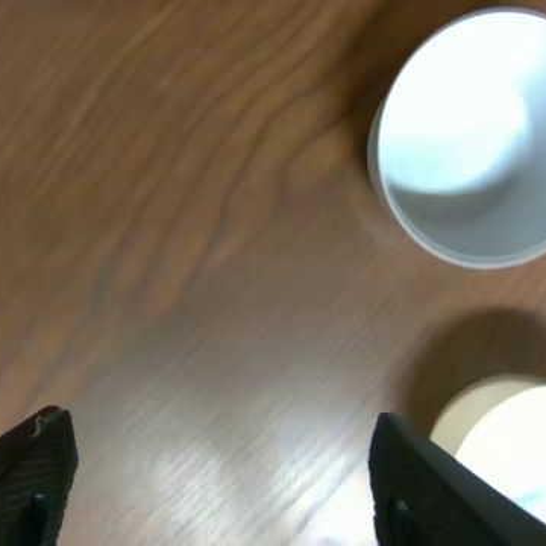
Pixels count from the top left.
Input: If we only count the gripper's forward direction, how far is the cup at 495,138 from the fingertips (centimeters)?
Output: Approx. 21.6 cm
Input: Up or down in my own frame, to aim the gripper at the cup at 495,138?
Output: Up
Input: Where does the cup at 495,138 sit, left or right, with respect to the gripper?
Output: Right
